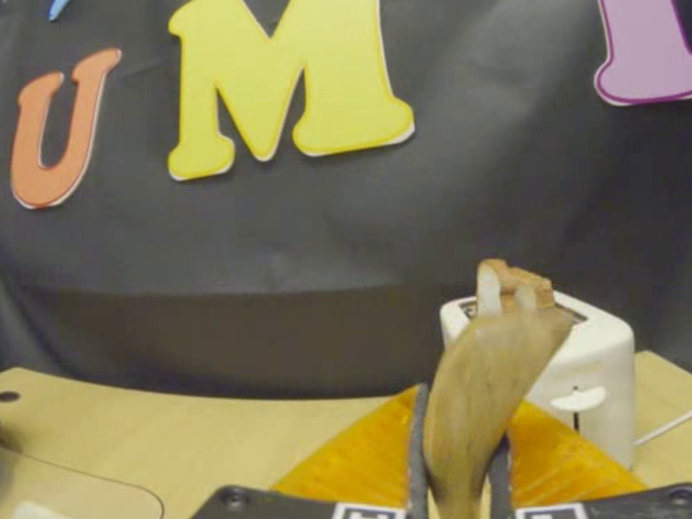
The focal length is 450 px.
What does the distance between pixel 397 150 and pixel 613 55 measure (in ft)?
0.940

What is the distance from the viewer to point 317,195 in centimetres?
52.8

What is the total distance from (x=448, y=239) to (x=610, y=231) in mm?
195

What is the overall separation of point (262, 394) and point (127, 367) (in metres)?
0.265

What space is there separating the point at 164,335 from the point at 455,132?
0.535m

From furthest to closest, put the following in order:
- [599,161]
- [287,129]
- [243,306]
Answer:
[243,306]
[287,129]
[599,161]

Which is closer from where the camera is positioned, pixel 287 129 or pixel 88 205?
pixel 287 129

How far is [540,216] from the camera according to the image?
45.8 centimetres

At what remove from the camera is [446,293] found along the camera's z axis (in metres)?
0.506

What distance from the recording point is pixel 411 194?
49.1 centimetres

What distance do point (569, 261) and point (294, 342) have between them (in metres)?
0.369

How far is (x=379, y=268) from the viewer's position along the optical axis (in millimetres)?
520

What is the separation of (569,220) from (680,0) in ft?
1.192

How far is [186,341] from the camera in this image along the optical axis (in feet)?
2.050

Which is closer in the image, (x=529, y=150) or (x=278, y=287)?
(x=529, y=150)

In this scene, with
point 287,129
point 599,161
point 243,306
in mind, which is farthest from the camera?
point 243,306

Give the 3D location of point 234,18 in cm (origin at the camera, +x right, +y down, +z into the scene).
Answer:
(-18.8, -38.0, 53.8)

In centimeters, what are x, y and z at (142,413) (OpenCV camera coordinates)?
(-32.4, 27.2, 57.9)

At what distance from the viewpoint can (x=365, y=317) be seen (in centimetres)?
54.2

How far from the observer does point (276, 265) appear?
0.558 meters

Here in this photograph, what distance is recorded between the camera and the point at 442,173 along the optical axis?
18.67 inches

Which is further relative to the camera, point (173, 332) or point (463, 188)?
point (173, 332)

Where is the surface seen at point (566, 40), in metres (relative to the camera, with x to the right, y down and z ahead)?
(0.240, -0.281, 0.392)
